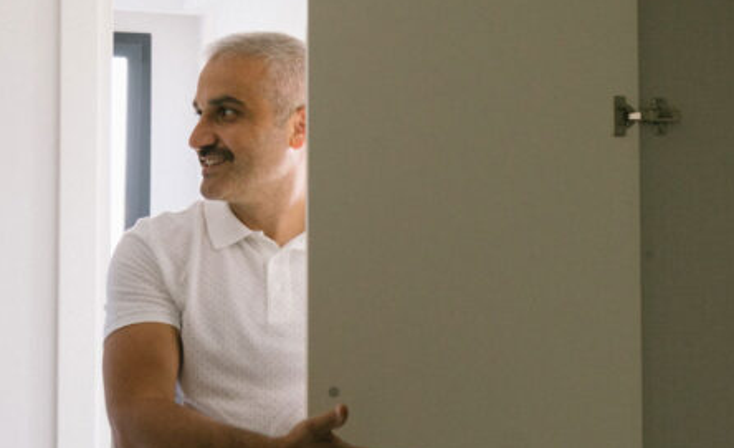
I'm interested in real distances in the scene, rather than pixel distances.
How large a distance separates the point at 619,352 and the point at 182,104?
14.1 ft

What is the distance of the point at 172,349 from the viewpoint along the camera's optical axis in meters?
1.38

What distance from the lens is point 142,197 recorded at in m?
5.09

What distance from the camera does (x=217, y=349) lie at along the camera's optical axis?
55.2 inches

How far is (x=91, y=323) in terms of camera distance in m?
2.13

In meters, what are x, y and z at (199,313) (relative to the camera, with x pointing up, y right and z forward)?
(-0.12, -0.23, 1.41)

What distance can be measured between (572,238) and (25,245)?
1.23 m

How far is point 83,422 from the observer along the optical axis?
211cm

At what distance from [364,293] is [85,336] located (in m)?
1.10

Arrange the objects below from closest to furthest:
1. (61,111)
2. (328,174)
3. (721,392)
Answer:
(328,174)
(721,392)
(61,111)

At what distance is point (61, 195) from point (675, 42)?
1255mm

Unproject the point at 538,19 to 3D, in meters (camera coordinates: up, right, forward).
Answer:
(0.25, 0.21, 1.32)

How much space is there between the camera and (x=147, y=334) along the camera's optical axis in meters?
1.37

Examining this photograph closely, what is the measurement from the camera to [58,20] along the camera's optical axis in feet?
7.01

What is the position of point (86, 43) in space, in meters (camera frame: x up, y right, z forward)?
(0.38, -0.59, 2.15)

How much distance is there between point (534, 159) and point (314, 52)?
1.00 ft

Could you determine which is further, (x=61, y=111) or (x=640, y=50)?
(x=61, y=111)

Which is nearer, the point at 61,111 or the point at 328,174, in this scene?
the point at 328,174

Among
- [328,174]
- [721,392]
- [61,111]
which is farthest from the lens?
[61,111]

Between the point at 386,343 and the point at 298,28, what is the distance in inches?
109

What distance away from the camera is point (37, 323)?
82.7 inches

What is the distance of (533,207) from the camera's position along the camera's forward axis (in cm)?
130
